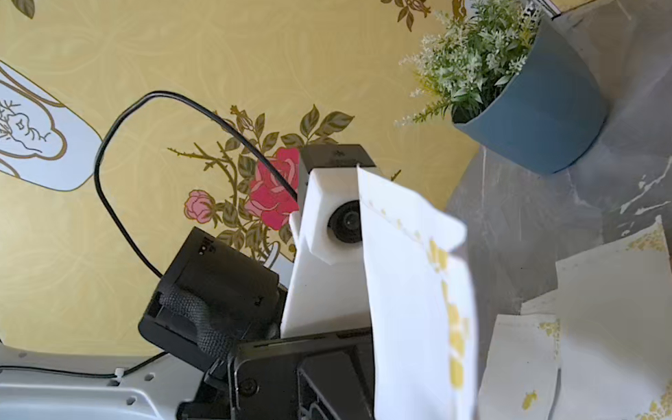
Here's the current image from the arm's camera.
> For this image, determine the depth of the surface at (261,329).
About 24.2 centimetres from the camera.
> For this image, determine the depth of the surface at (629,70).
51.7 centimetres.
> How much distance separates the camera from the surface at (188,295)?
Around 24.3 centimetres.
